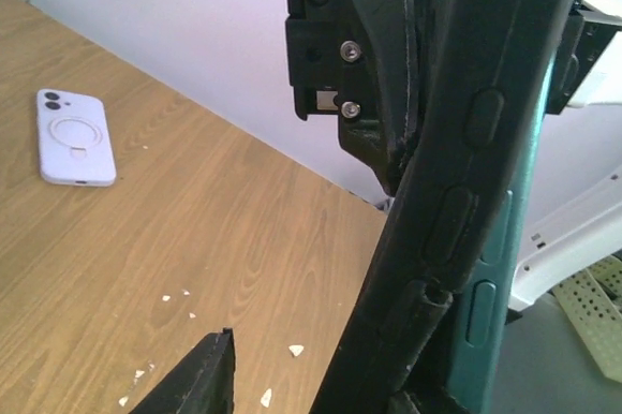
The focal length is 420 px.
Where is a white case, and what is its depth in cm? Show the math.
Pixel: (75, 150)
Edge pixels: (38, 139), (108, 135)
Size in pixels = √((108 − 38)² + (139 − 135)²) = 70 px
Real size ≈ 7.6 cm
Distance = focal length × real size / size in pixels = 420 × 7.6 / 70 = 45.6 cm
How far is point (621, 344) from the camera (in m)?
0.700
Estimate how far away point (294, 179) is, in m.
0.672
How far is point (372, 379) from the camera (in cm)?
7.2
